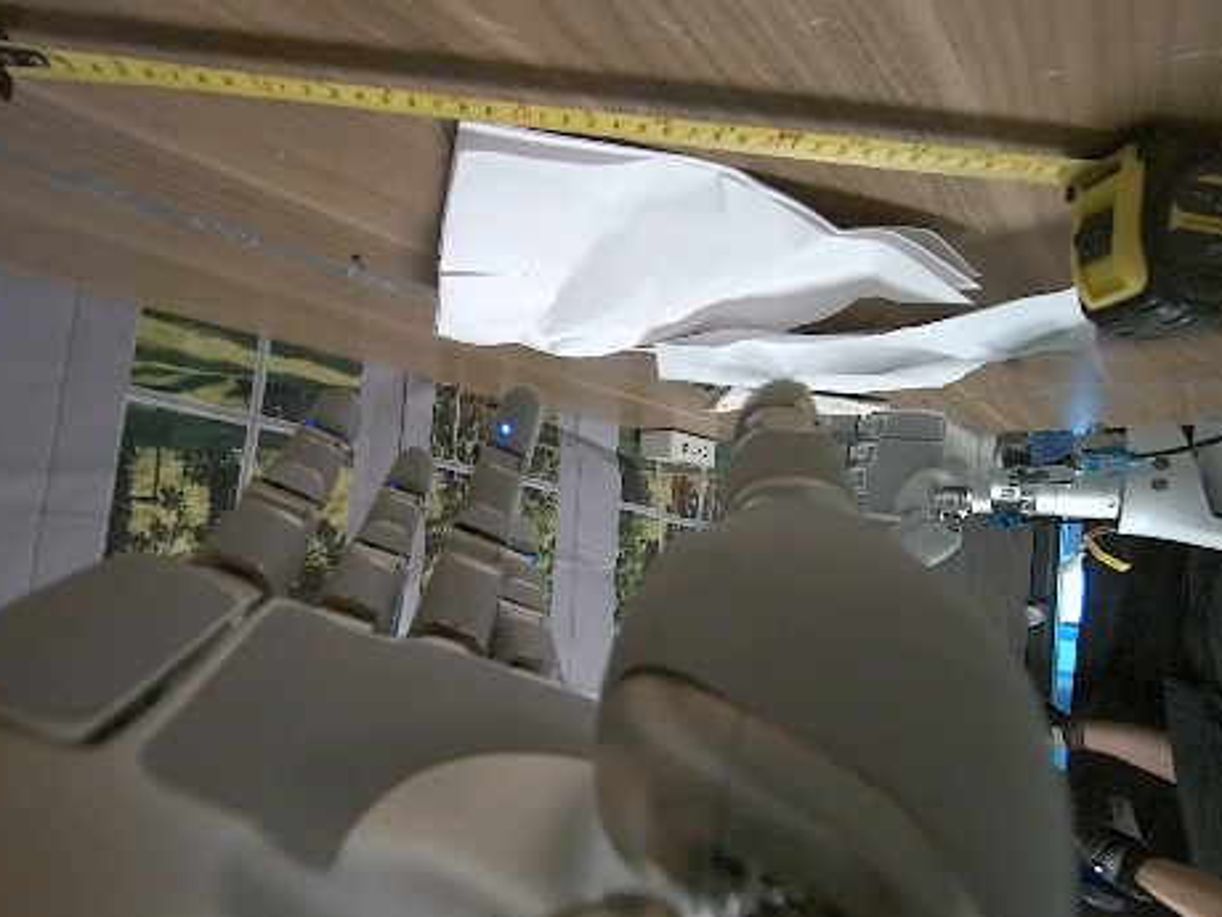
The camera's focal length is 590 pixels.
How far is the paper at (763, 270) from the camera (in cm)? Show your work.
Actual span ≈ 27.3 cm
Edges: (445, 230), (962, 295)
Span in pixels = √((962 - 445)² + (295 - 230)²) = 521 px
Depth = focal length × actual span / span in pixels = 590 × 27.3 / 521 = 30.9 cm
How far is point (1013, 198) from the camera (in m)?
0.27
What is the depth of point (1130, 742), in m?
1.49
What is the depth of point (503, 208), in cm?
30.2
